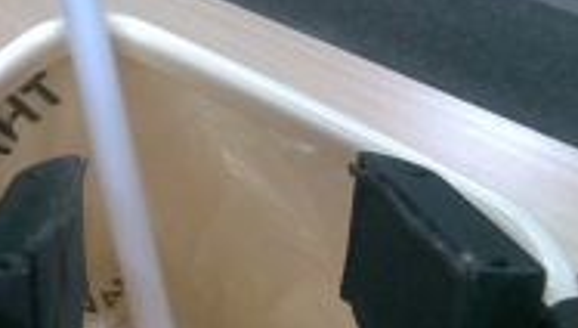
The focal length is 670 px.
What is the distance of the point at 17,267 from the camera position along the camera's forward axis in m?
0.068

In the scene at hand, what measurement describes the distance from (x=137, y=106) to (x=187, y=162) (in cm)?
2.4

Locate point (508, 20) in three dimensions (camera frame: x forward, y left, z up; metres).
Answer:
(1.486, -0.437, 0.296)

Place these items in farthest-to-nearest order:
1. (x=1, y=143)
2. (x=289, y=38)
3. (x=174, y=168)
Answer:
1. (x=289, y=38)
2. (x=174, y=168)
3. (x=1, y=143)

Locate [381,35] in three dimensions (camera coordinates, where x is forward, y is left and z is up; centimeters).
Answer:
(141.9, -17.9, 26.0)

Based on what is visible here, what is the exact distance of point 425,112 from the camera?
393mm

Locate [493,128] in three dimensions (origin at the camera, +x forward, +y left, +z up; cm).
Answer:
(39.0, -10.7, 1.9)

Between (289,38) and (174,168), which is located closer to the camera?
(174,168)

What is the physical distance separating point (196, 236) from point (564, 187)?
21.2 cm

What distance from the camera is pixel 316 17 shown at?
1439 millimetres

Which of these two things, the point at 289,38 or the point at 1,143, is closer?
the point at 1,143

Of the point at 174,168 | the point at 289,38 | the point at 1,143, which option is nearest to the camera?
the point at 1,143

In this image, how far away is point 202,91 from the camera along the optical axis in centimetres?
19.1

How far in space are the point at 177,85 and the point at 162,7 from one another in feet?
0.837

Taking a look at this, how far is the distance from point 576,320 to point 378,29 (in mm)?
1398

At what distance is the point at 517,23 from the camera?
1.483 metres

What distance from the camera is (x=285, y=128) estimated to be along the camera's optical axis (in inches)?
7.28

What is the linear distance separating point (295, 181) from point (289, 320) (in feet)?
0.223

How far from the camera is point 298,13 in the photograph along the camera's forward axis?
1.439m

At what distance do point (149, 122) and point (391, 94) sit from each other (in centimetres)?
21.5

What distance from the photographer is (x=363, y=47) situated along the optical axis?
54.78 inches

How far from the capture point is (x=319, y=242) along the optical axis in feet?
0.680
